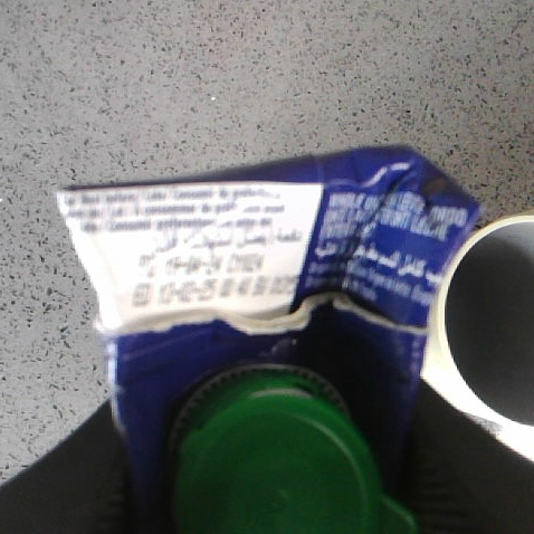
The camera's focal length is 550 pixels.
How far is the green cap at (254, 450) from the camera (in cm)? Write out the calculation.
Actual span ≈ 2.7 cm
Edge pixels: (177, 450), (369, 450)
Span in the image = 369 − 177 = 192 px
Depth = focal length × actual span / span in the image = 550 × 2.7 / 192 = 7.7 cm
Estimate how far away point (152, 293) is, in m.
0.073
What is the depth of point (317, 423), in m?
0.076
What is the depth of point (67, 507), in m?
0.066
